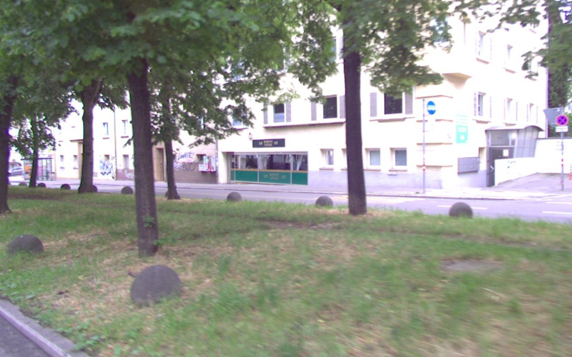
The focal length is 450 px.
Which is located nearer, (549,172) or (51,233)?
(51,233)

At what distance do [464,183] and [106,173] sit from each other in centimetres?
3471

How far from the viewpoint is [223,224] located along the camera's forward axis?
8.56 meters

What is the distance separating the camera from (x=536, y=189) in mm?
17366

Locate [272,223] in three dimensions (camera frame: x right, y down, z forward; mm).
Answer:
(-251, 877, 9027)

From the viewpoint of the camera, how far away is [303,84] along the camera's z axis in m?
10.3

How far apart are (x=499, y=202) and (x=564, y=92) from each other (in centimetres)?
2635

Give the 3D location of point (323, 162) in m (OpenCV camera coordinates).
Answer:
(2.08, -0.87, 24.25)

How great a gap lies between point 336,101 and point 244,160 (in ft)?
23.5

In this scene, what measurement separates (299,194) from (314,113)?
15.7 ft

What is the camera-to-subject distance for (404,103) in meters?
20.0

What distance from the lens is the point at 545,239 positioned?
5879 millimetres

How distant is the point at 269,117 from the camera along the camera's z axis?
88.3 ft

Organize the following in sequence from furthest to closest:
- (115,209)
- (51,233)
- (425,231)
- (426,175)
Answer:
1. (426,175)
2. (115,209)
3. (51,233)
4. (425,231)

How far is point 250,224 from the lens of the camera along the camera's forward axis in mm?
8549

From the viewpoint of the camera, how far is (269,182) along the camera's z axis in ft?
88.9

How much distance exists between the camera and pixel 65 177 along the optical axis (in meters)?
51.8

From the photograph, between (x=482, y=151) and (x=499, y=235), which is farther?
(x=482, y=151)

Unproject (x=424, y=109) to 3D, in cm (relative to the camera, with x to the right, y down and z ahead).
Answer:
(541, -261, 1692)

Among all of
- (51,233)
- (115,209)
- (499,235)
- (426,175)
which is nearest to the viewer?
(499,235)

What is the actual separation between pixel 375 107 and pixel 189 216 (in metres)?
13.2

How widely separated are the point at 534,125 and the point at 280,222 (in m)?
25.1

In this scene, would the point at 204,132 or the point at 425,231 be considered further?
the point at 204,132
